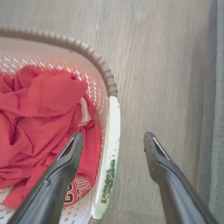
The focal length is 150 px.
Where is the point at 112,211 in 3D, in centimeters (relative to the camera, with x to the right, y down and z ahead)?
(0.0, 17.9, 27.2)

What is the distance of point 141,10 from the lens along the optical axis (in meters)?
0.332

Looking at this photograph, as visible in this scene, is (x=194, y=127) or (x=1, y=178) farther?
(x=194, y=127)

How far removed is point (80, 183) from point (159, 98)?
21.0 cm

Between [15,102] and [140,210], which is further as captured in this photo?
[140,210]

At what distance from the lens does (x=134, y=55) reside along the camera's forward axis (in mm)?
315

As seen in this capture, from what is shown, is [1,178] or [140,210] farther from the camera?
[140,210]

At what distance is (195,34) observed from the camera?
1.061ft

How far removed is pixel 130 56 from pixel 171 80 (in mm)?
97

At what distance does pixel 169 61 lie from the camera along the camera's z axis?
1.028ft

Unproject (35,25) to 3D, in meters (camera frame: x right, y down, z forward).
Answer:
(-0.168, -0.189, 0.326)

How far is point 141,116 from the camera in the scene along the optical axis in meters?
0.297

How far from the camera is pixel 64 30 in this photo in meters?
0.323

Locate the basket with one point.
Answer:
(99, 62)

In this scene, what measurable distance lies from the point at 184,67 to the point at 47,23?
0.308 m

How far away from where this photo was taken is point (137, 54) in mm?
316

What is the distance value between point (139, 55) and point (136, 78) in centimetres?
5.0

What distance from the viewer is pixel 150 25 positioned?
326 millimetres
